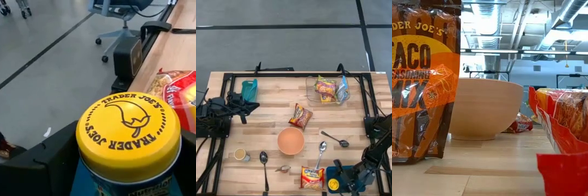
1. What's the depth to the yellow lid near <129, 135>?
2.8 inches
